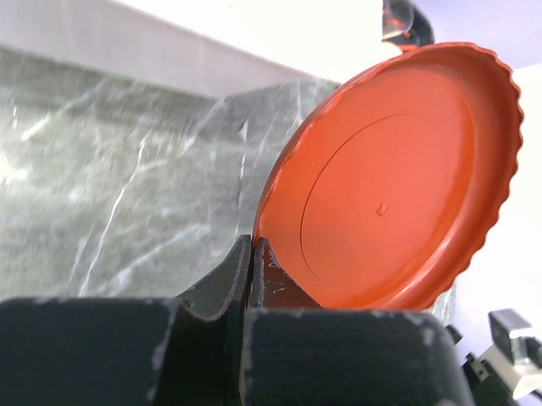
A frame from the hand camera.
Operator: From this vantage point, how far off is the red-brown plate @ x=389, y=178 in centimetres? Tell me briefly.
Robot: Roughly 18.0cm from the viewpoint.
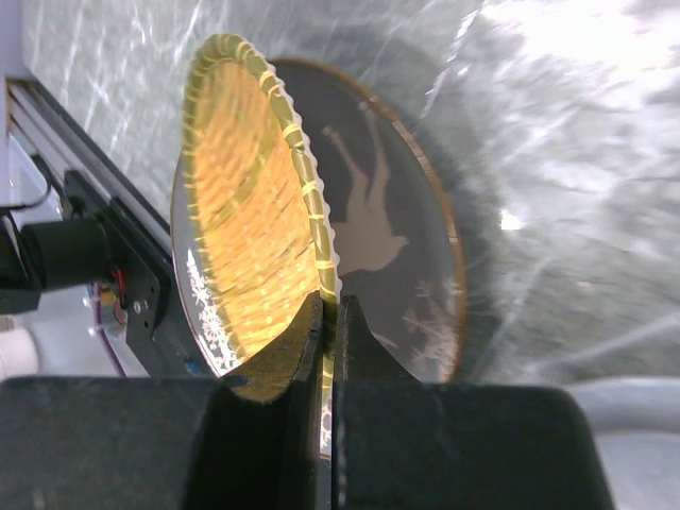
Operator: From this vantage point, how far off is the deer plate @ x=393, y=234 in centimetres? Tell me briefly.
Robot: Roughly 18.9cm from the viewpoint.
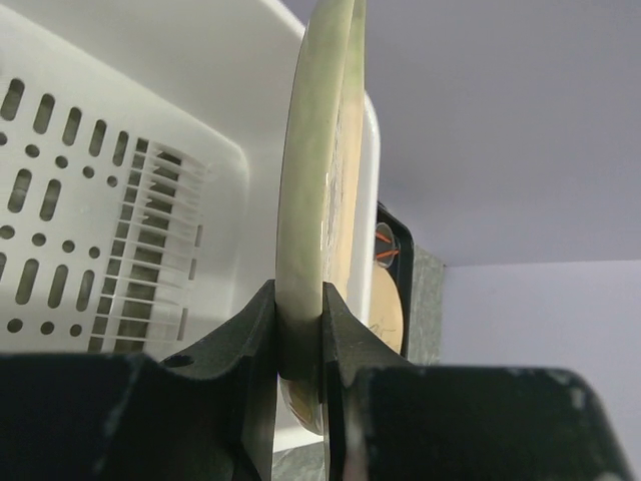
Operator: From this vantage point, how far off is the bin @ x=101, y=200 in centimetres? Tell me briefly.
Robot: Roughly 29.7cm from the viewpoint.
